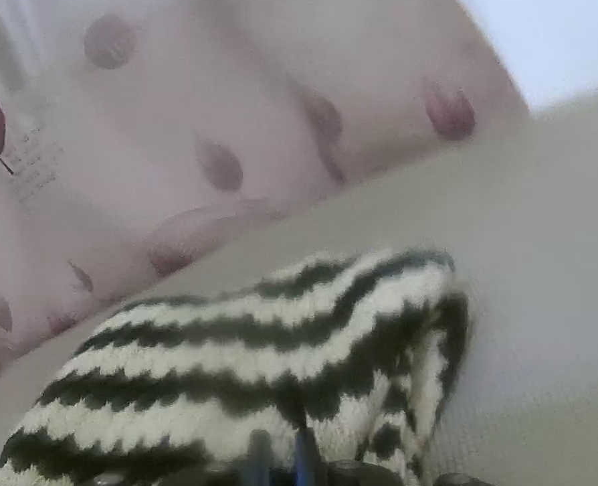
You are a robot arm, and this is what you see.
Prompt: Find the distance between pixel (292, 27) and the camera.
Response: Maybe 21.1 in.

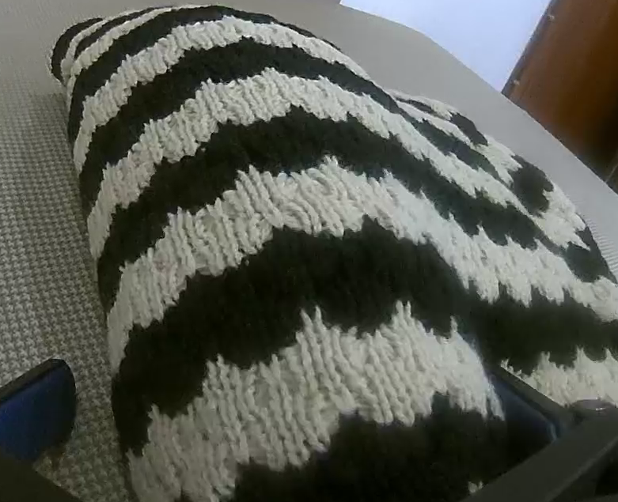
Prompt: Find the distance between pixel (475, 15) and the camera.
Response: Maybe 30.5 in.

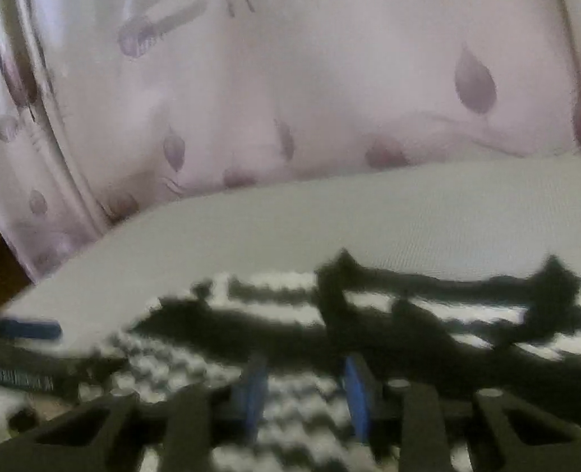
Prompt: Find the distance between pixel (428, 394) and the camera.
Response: Maybe 3.3 in.

